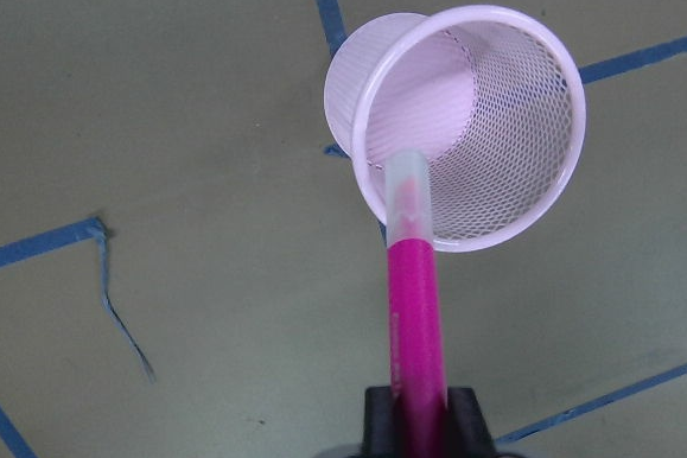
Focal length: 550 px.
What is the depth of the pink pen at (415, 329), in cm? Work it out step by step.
Real size: about 1.4 cm
Edge pixels: (391, 331), (441, 328)
Apparent size = sqrt((441 - 391)^2 + (331 - 328)^2) = 50 px
Distance = focal length * real size / apparent size = 550 * 1.4 / 50 = 15.4 cm
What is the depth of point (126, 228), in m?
0.28
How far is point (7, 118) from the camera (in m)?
0.25
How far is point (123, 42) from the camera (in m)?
0.25
